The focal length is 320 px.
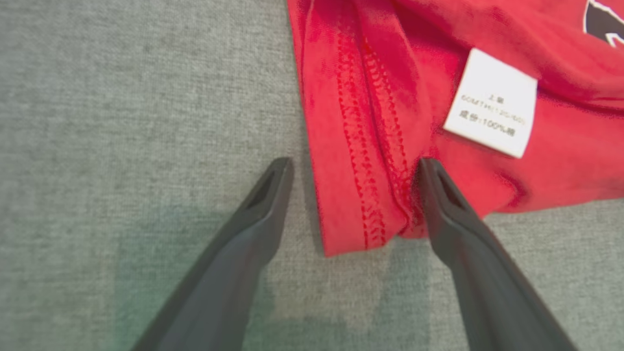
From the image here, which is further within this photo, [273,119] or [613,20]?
[613,20]

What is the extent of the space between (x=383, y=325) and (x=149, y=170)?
0.08 metres

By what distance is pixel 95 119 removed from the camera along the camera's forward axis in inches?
3.38

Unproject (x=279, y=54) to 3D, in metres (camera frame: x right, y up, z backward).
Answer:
(-0.010, 0.038, -0.098)

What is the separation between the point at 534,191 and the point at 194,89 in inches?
4.74

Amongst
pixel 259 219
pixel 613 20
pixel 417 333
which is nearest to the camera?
pixel 259 219

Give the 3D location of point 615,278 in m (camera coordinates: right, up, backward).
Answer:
(0.124, -0.043, -0.117)

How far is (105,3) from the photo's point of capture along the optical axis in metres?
0.09

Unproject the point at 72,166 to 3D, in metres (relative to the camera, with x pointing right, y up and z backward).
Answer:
(-0.060, 0.002, -0.084)

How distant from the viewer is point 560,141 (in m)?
0.11

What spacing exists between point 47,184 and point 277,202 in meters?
0.06

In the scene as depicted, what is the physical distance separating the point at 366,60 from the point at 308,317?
3.15 inches

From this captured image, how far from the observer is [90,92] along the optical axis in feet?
0.28

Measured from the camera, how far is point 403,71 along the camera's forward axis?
0.320 feet

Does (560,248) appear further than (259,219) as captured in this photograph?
Yes

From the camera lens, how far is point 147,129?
0.289ft

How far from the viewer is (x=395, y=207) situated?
9.7 cm

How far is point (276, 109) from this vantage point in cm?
9.6

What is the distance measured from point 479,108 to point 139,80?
0.348 ft

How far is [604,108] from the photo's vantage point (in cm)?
11.8

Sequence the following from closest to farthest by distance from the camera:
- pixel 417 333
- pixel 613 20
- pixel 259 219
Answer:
pixel 259 219, pixel 417 333, pixel 613 20

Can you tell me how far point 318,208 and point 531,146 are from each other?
0.270ft

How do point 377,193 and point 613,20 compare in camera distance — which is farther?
point 613,20
